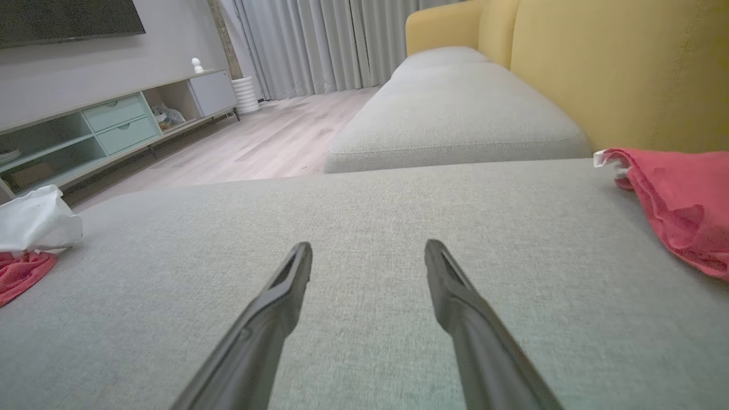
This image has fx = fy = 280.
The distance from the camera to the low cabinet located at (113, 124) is 1.8 m.
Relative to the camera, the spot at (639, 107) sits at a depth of 0.4 m.
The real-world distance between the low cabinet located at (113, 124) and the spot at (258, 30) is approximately 2.3 m.
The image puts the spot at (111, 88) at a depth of 2.0 m.
